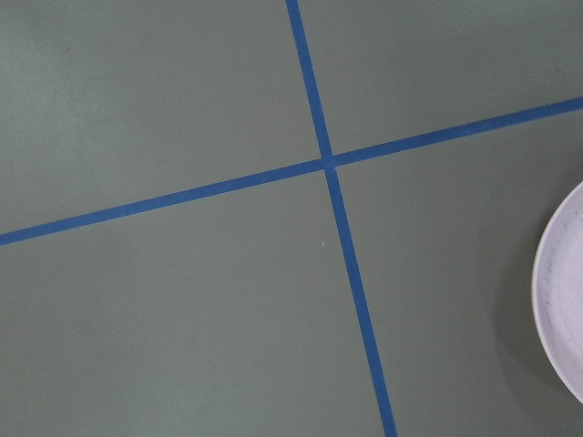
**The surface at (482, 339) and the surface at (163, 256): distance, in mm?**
287

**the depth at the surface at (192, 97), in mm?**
386

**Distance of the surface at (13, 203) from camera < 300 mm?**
No.

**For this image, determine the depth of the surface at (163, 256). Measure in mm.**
383

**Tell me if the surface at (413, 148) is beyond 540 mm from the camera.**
No.

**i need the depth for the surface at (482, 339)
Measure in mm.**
359

